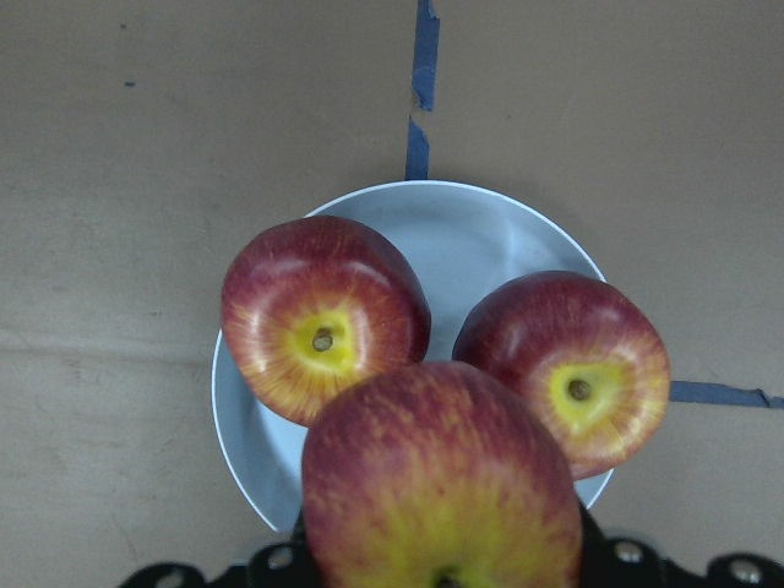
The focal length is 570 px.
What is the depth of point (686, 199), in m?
0.255
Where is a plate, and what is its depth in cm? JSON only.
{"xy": [467, 238], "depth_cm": 24.8}
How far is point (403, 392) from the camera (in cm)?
13.5
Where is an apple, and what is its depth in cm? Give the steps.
Pixel: (325, 311)
Endpoints: (233, 358), (406, 259)
Size in pixels = √((406 - 233)² + (358 - 259)²) = 199 px
Physical size ≈ 6.9 cm
Depth = focal length × physical size / size in pixels = 570 × 6.9 / 199 = 19.8 cm
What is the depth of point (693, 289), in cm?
26.2
